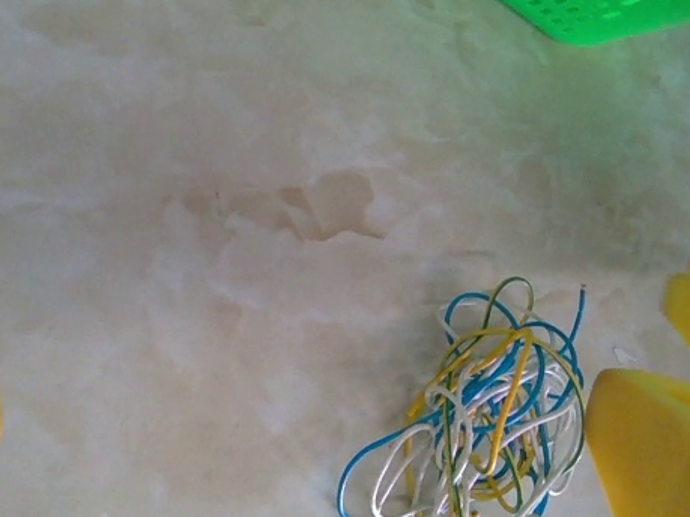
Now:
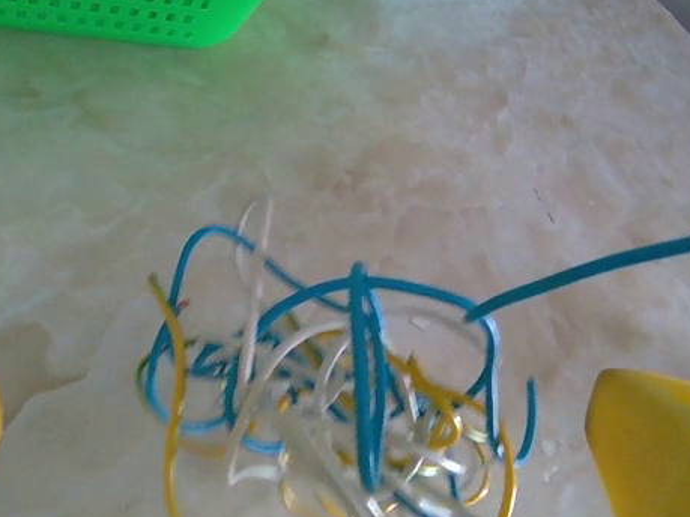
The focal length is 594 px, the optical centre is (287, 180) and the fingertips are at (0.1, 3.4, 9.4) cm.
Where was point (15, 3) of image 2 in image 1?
out of view
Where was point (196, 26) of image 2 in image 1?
[582, 26]
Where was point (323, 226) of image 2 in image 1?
[586, 232]
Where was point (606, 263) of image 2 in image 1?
out of view
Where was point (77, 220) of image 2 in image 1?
[421, 121]
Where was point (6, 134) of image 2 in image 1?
[401, 27]
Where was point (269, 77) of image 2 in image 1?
[599, 88]
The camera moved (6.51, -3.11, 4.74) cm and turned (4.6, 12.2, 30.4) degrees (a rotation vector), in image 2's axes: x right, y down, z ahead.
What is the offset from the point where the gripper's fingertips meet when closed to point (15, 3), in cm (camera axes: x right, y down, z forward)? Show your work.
Match in image 1: out of view, so can't triangulate
Depth ≈ 21.5 cm
Right of the camera = (x - centre x) * depth / focal length = (15 - 287) * 21.5 / 594 = -9.8 cm
Down from the camera = (y - centre y) * depth / focal length = (3 - 180) * 21.5 / 594 = -6.4 cm
Offset = (right, down, depth) - fingertips = (-9.8, -6.4, 21.5) - (0.1, 3.4, 9.4) = (-9.9, -9.8, 12.1) cm
If I closed now, would that point be between the fingertips? no
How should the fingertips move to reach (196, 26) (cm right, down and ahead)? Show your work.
Match in image 1: (582, 26)
Lens distortion: small
Corrected for the turn = (582, 26) rotated by (-4.6, -12.2, -30.4) degrees = (344, -4)
Parallax in x = 344 - 196 = 148 px
Pixels from centre = 344 - 287 = 57 px
Depth = (focal length * move right - pixels from centre * move ahead) / parallax = (594 * 6.51 - 57 * 4.74) / 148 = (3866.94 - 270.18) / 148 = 3596.76 / 148 = 24.3 cm
Right of the camera = (x - centre x) * depth / focal length = (196 - 287) * 24.3 / 594 = -3.7 cm
Down from the camera = (y - centre y) * depth / focal length = (26 - 180) * 24.3 / 594 = -6.3 cm
Offset = (right, down, depth) - fingertips = (-3.7, -6.3, 24.3) - (0.1, 3.4, 9.4) = (-3.8, -9.7, 14.9) cm
If I closed now, would that point be between the fingertips? no
